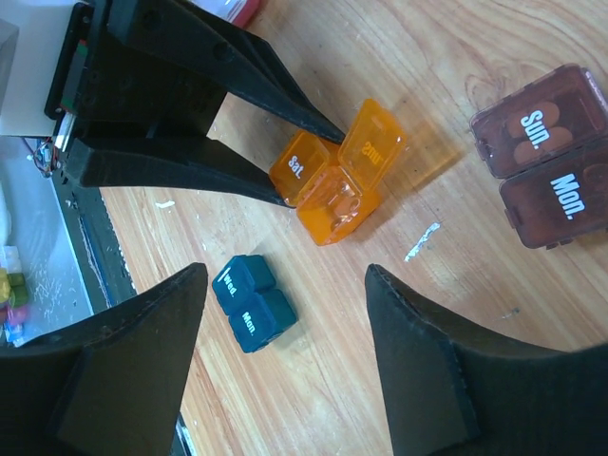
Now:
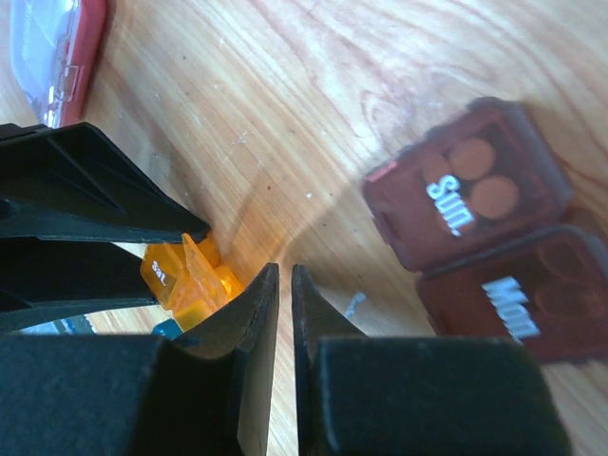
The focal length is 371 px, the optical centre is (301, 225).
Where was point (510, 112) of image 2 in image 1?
[584, 73]
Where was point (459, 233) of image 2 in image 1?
[538, 147]
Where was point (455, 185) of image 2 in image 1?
[541, 117]
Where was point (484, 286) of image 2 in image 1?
[551, 182]
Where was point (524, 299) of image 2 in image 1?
[578, 187]
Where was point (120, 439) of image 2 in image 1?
on the gripper
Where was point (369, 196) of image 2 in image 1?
[475, 127]
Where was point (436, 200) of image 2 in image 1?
[526, 127]
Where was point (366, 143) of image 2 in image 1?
[463, 110]
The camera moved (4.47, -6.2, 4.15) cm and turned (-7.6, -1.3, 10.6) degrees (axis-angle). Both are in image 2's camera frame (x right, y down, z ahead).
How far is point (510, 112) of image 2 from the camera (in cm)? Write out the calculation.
In image 1: (584, 73)
Lens distortion: small
Without the rotation = (584, 73) rotated by (7.6, 1.3, -10.6) degrees = (579, -48)
Disparity in y = -48 - 112 = -160 px
Pixels from centre = -48 - 225 = -273 px
Depth = (focal length * move down - pixels from centre * move ahead) / disparity = (371 * (-6.2) - (-273) * 4.15) / (-160) = (-2300.2 - (-1132.95)) / (-160) = -1167.25 / (-160) = 7.3 cm
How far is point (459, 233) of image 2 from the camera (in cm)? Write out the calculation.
In image 1: (538, 147)
Lens distortion: small
Without the rotation = (538, 147) rotated by (7.6, 1.3, -10.6) degrees = (537, 46)
Disparity in y = 46 - 233 = -187 px
Pixels from centre = 46 - 225 = -179 px
Depth = (focal length * move down - pixels from centre * move ahead) / disparity = (371 * (-6.2) - (-179) * 4.15) / (-187) = (-2300.2 - (-742.85)) / (-187) = -1557.35 / (-187) = 8.3 cm
